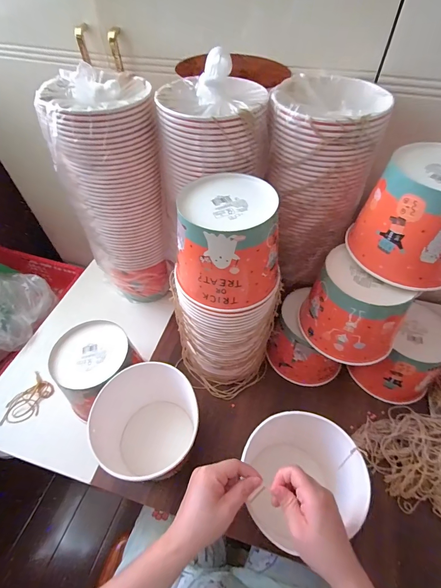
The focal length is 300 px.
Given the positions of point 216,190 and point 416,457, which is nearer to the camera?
point 216,190

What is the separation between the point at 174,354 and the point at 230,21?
66.2 cm

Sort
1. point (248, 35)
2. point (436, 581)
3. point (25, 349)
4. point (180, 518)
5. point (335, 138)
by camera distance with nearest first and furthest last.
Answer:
point (180, 518) → point (335, 138) → point (436, 581) → point (248, 35) → point (25, 349)

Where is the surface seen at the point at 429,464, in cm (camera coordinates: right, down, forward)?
(33.7, 27.5, 48.7)

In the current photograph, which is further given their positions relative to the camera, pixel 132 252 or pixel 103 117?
pixel 132 252

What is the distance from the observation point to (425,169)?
381 mm

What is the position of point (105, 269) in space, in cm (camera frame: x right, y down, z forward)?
(-25.3, -5.4, 66.8)

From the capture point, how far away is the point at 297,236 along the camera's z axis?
52.8cm

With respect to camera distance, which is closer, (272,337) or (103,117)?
(103,117)

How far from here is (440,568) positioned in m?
0.446

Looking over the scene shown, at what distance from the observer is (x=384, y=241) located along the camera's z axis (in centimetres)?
40.4

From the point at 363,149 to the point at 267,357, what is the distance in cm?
41.2

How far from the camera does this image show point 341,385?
618mm

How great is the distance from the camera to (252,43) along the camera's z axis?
592 mm

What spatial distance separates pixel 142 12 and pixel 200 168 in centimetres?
37.0

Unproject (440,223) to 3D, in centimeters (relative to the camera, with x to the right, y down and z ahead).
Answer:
(25.7, -8.3, 35.4)

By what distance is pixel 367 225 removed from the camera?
42.9 cm

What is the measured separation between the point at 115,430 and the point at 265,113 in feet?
1.838

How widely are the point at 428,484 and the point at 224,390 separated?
0.366 meters

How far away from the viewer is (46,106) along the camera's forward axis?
42.6 centimetres

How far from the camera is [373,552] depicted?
480 mm

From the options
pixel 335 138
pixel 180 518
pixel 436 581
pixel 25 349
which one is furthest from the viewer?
pixel 25 349

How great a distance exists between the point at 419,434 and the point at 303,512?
0.990 feet
